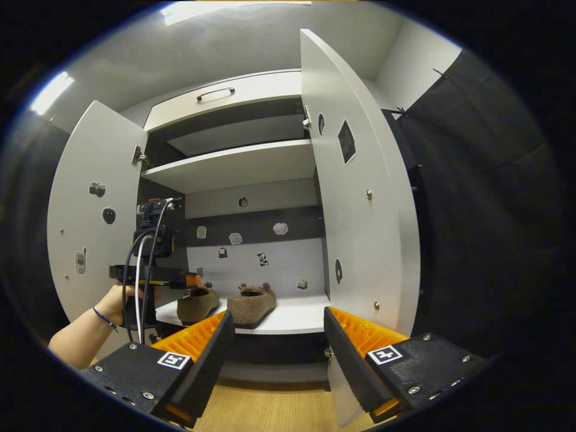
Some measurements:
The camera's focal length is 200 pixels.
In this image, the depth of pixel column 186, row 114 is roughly 452 millimetres.
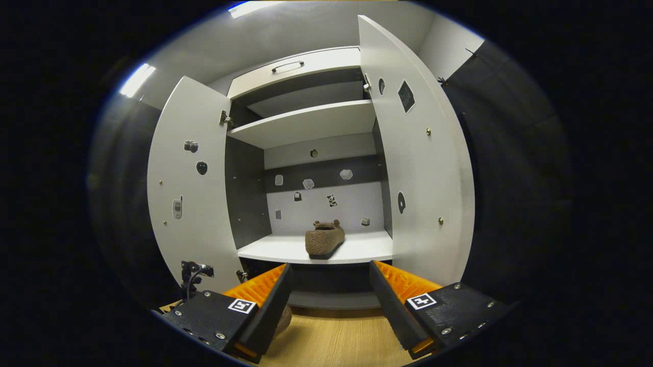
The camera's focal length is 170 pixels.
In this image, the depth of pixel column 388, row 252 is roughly 386 millimetres.
